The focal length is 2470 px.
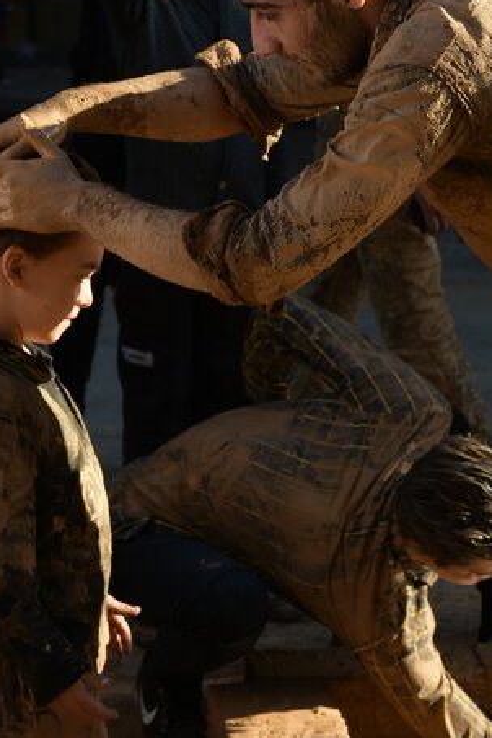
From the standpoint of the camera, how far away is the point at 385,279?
7.19 metres

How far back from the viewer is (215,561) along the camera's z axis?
529cm

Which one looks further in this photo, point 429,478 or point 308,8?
point 429,478

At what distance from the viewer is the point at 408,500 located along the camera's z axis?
5.01 meters

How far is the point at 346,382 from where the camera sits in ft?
18.1

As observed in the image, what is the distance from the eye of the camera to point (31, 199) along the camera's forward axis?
163 inches

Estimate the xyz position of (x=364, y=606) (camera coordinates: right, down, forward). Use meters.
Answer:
(0.24, 0.49, 5.13)

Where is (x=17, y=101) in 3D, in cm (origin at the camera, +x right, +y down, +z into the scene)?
(-177, -206, 1904)

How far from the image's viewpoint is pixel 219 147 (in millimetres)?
6893

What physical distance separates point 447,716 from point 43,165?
5.23ft

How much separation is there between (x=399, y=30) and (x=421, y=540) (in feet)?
4.35

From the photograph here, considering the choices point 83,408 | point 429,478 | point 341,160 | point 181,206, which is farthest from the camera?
point 83,408

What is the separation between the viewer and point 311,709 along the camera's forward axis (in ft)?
17.0

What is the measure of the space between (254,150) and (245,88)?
2031mm

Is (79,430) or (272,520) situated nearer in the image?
(79,430)

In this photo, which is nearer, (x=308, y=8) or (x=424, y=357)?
(x=308, y=8)

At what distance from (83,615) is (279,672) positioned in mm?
1249

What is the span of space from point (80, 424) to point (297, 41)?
810 millimetres

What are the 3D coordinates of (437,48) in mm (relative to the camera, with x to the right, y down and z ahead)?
(303, -508, 3910)

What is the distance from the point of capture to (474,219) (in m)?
4.51

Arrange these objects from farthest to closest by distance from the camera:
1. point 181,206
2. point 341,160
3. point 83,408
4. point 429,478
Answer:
point 83,408 > point 181,206 > point 429,478 > point 341,160

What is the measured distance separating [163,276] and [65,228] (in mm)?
185

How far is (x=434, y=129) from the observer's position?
3.94 meters
